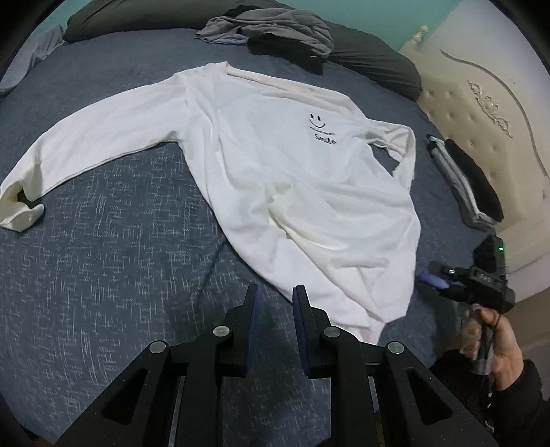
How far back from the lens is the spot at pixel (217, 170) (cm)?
Roughly 24.5 cm

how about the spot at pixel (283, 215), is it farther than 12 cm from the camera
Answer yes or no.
Yes

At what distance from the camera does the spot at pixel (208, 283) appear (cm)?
Roughly 19.9 cm

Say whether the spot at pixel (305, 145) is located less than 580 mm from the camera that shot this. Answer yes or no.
Yes

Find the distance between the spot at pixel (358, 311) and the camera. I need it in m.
Roughly 0.238 m

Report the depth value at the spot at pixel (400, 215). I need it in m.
Roughly 0.355 m

